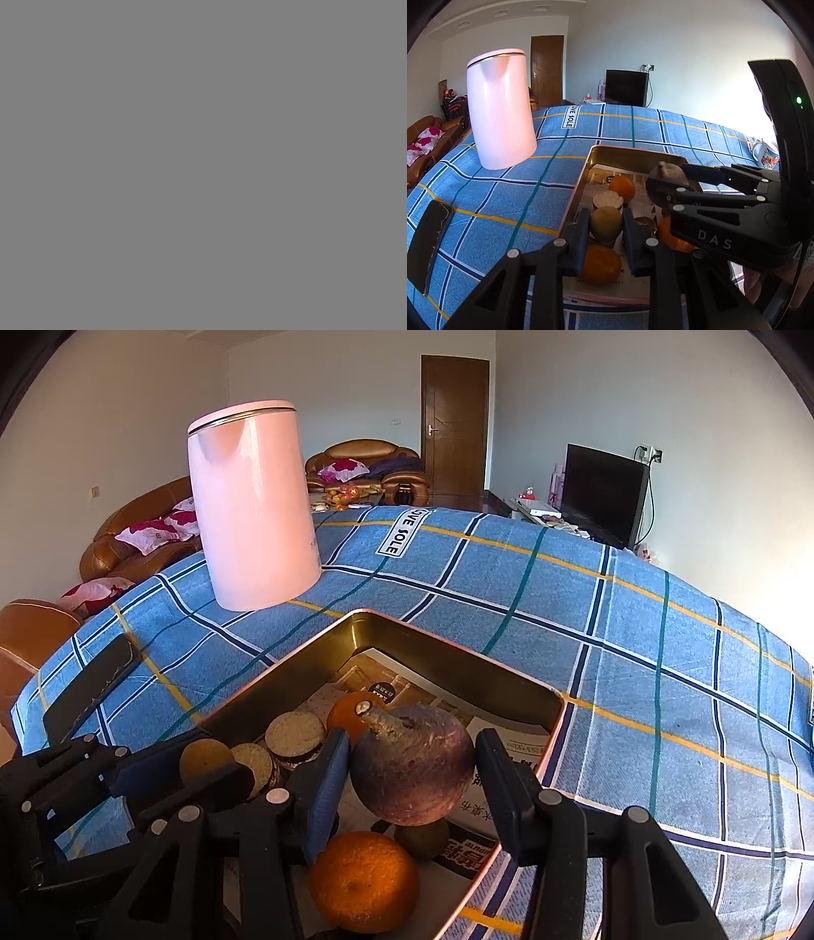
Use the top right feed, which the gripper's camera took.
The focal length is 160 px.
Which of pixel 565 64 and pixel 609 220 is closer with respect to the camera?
pixel 609 220

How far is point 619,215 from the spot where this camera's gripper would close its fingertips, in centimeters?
2.4

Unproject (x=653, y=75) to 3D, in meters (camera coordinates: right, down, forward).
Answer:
(0.522, -1.089, 1.410)

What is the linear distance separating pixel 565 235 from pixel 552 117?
0.354 metres

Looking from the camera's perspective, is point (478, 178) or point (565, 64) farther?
point (565, 64)

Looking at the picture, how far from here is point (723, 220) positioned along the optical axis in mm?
64

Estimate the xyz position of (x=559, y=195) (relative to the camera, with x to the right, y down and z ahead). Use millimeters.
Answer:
(-64, 29, 205)

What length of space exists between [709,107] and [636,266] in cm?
144.6

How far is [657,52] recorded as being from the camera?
3.988ft

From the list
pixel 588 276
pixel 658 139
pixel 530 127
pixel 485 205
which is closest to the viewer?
pixel 588 276

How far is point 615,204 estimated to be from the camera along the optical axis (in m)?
0.160

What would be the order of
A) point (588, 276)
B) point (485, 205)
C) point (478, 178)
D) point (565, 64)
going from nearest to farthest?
point (588, 276) → point (485, 205) → point (478, 178) → point (565, 64)

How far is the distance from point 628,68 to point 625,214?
2.113 meters

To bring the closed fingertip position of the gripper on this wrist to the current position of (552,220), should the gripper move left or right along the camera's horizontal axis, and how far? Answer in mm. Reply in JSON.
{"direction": "left", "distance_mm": 63}

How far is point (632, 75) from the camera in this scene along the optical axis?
145.3cm

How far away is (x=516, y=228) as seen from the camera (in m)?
0.151

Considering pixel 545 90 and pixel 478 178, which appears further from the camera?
pixel 545 90

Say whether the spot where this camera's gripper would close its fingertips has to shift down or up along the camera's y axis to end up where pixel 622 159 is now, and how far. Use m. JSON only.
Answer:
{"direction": "up", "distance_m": 0.057}

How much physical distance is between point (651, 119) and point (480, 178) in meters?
0.413

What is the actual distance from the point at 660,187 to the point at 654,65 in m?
1.766

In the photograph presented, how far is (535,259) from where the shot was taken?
0.217 feet

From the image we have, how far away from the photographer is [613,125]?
363 millimetres

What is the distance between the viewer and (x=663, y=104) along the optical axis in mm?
1464

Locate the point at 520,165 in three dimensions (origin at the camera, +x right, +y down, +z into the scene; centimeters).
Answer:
(-15.6, -1.5, 25.4)

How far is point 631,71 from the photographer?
143.6 cm

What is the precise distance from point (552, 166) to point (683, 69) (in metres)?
1.515

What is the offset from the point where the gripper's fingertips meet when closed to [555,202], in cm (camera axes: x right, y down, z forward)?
(-6.5, 0.3, 6.3)
